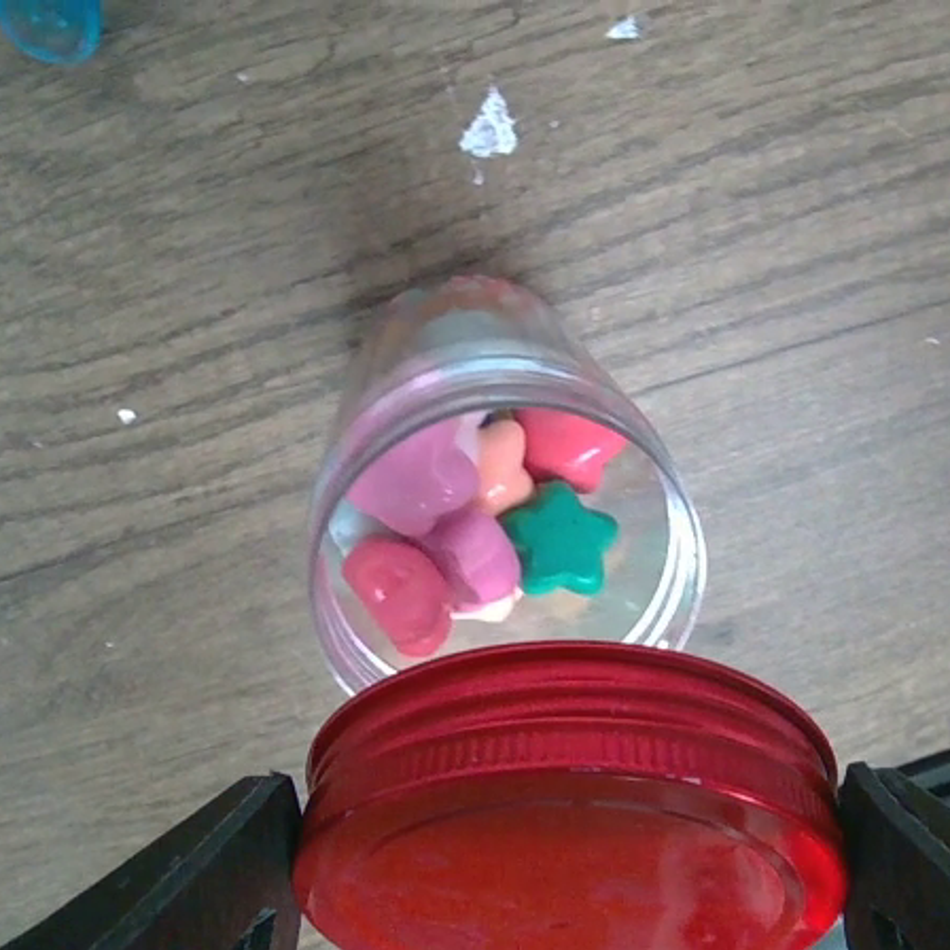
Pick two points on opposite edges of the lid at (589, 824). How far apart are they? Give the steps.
Actual span ≈ 5.3 cm
Endpoints: (304, 824), (836, 824)
Span in pixels = 836 − 304 = 532 px
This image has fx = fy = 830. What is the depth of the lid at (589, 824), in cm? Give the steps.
Depth = focal length × actual span ÷ span in pixels = 830 × 5.3 ÷ 532 = 8.3 cm
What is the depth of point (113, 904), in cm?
6.3
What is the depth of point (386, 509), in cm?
13.9
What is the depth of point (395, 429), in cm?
12.6
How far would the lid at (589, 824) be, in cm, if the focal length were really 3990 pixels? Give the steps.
Depth = focal length × actual span ÷ span in pixels = 3990 × 5.3 ÷ 532 = 39.8 cm
